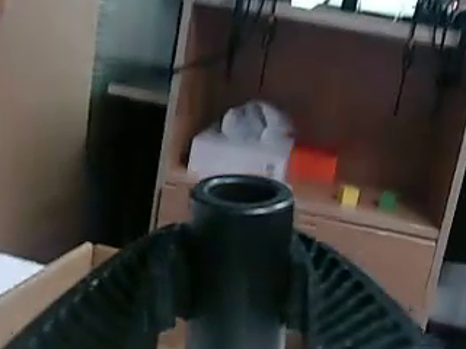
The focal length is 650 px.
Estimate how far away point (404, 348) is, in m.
0.10
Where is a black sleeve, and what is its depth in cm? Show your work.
Location: (241, 287)
Edges: (198, 281), (290, 284)
Span in the image = √((290 − 198)² + (284 − 281)²) = 92 px
Real span ≈ 1.8 cm
Depth = focal length × real span / span in the image = 650 × 1.8 / 92 = 12.7 cm
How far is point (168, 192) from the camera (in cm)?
150.2
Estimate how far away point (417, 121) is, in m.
1.77
